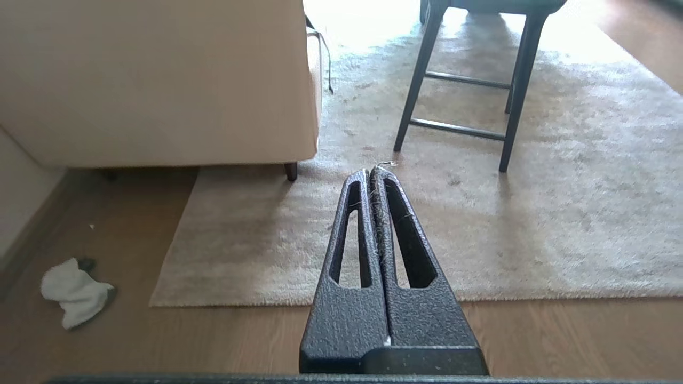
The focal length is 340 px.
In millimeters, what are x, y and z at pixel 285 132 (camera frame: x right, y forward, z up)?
(-158, 951, 173)

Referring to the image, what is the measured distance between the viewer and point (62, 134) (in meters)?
0.94

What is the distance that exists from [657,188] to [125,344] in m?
1.64

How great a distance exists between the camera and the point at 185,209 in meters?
1.10

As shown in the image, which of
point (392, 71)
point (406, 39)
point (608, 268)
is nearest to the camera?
point (608, 268)

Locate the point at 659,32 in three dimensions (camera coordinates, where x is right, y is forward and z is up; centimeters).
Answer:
(173.1, 187.0, 88.9)

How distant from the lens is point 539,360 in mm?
785

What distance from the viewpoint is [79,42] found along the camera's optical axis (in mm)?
757

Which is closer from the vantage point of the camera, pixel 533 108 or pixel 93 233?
pixel 93 233

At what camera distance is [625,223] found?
3.386 ft

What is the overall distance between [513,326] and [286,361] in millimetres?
553

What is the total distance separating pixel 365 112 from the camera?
142.9 centimetres

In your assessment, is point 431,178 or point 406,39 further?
point 406,39

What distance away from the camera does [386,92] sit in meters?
1.52

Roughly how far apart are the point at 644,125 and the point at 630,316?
2.900 feet

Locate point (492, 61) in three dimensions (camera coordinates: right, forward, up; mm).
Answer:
(743, 1695, 660)

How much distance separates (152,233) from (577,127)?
61.84 inches

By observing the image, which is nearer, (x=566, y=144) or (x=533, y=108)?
(x=566, y=144)

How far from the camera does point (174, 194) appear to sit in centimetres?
115.7

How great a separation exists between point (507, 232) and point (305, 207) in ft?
2.02

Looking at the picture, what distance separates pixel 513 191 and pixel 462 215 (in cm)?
21.0

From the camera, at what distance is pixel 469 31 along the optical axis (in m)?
1.91

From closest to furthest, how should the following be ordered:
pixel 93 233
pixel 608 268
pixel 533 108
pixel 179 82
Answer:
pixel 179 82
pixel 608 268
pixel 93 233
pixel 533 108
